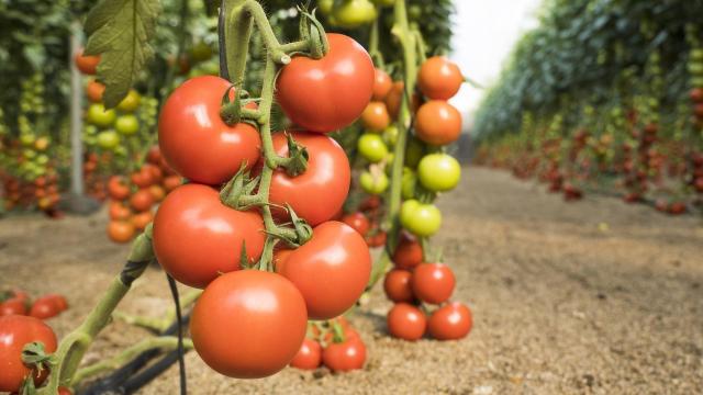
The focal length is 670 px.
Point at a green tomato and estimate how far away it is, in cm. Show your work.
Pixel: (438, 172)
Opposite edges: (417, 168), (460, 176)
Apparent size = √((460 - 417)² + (176 - 168)²) = 44 px
True size ≈ 5.8 cm
Depth = focal length × true size / apparent size = 670 × 5.8 / 44 = 88.3 cm
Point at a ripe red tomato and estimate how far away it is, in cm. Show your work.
Pixel: (248, 324)
Opposite edges: (193, 341), (304, 305)
Apparent size = √((304 - 193)² + (341 - 305)²) = 117 px
True size ≈ 7.1 cm
Depth = focal length × true size / apparent size = 670 × 7.1 / 117 = 40.7 cm
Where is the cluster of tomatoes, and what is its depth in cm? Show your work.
Pixel: (248, 232)
Opposite edges: (238, 376), (294, 57)
Apparent size = √((294 - 238)² + (376 - 57)²) = 324 px
True size ≈ 21.1 cm
Depth = focal length × true size / apparent size = 670 × 21.1 / 324 = 43.6 cm
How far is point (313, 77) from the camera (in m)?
0.438
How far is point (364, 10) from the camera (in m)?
0.877
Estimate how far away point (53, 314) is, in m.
1.143
